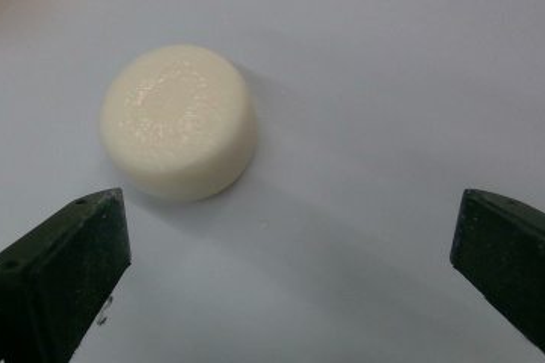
Check whether the width of the cream disc is under 4 centimeters. (yes/no) Answer: No
Along the viewing direction, how far away is the cream disc, in cm? Answer: 12.8
